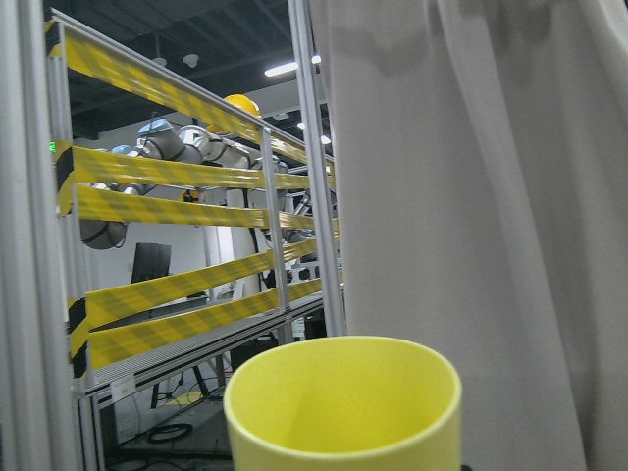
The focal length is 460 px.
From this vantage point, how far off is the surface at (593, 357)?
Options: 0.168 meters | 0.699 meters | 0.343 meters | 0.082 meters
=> 0.699 meters
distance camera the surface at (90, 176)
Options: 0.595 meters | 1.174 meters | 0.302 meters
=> 1.174 meters
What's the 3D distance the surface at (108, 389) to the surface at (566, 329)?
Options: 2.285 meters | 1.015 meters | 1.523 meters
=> 1.015 meters
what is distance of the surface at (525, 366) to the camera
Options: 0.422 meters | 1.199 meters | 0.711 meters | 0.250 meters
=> 0.711 meters
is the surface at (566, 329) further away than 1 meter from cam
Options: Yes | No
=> No
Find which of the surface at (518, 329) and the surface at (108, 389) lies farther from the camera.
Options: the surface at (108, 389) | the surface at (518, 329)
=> the surface at (108, 389)
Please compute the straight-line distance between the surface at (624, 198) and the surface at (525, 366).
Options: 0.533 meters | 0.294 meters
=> 0.294 meters
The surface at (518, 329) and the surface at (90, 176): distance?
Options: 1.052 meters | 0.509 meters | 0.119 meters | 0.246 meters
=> 1.052 meters
